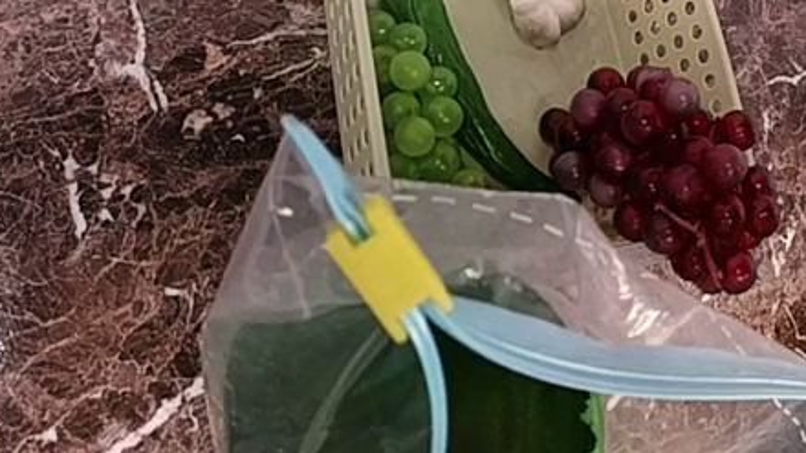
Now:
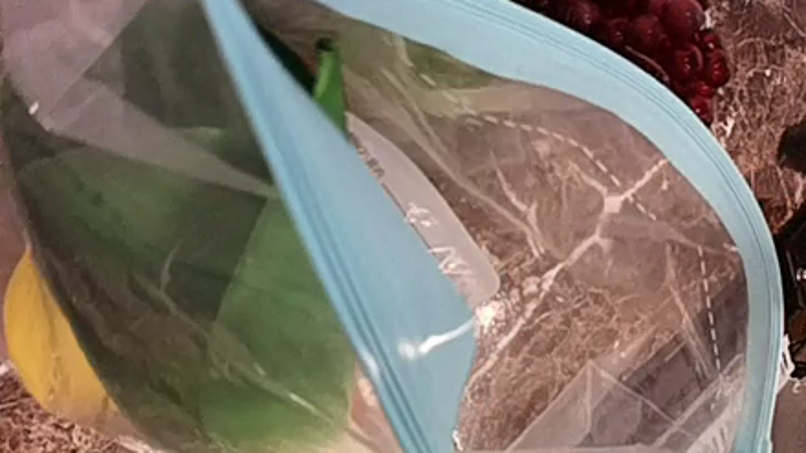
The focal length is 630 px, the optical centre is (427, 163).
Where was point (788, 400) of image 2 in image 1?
out of view
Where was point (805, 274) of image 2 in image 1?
out of view
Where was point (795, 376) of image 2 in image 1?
out of view
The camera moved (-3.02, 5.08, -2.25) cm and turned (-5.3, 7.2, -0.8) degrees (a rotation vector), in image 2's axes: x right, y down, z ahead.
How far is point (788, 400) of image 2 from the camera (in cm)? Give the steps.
In image 1: out of view, so can't triangulate
Estimated depth ≈ 48.4 cm
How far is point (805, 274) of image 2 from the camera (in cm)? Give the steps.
In image 1: out of view, so can't triangulate
Estimated depth ≈ 49.0 cm
